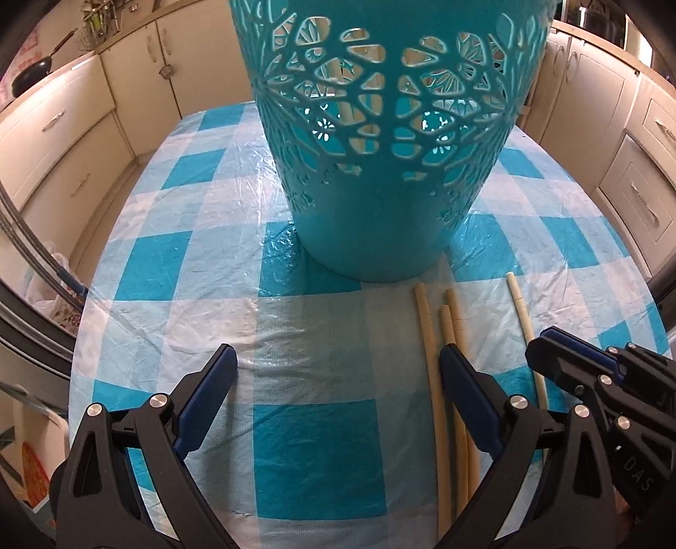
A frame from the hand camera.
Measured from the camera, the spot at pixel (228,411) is 10 cm away.
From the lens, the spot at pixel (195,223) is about 17 cm away.
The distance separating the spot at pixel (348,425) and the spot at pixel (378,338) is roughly 4 cm.
